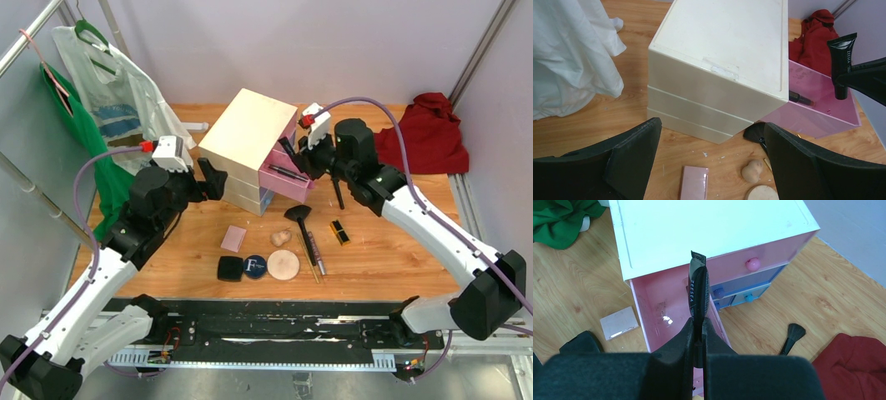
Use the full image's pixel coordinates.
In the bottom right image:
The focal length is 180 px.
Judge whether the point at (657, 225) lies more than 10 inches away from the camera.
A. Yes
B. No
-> B. No
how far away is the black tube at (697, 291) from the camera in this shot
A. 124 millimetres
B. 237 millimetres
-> A. 124 millimetres
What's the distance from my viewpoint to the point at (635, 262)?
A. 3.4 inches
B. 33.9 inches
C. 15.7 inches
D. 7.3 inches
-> D. 7.3 inches
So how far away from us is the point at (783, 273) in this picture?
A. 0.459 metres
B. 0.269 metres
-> A. 0.459 metres
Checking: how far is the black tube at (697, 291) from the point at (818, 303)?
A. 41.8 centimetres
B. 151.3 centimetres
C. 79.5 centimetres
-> A. 41.8 centimetres
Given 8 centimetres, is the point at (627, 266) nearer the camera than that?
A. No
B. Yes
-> A. No
